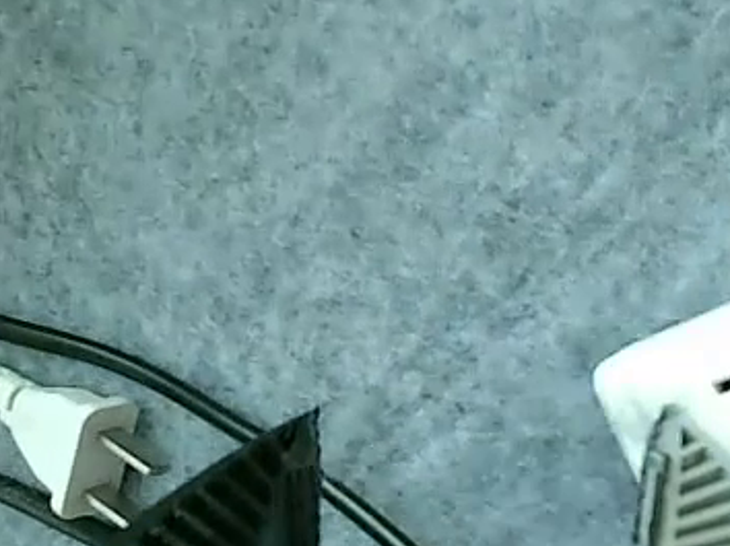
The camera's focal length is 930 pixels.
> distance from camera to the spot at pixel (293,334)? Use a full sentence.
The image puts the spot at pixel (293,334) at a depth of 0.165 m.
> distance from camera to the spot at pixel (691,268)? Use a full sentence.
The image puts the spot at pixel (691,268) at a depth of 0.137 m.
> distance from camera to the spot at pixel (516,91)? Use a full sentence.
The image puts the spot at pixel (516,91) at a depth of 0.143 m.
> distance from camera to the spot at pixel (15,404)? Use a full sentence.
The image puts the spot at pixel (15,404) at a depth of 0.185 m.
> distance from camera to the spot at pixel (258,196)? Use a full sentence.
The image puts the spot at pixel (258,196) at a depth of 0.164 m.
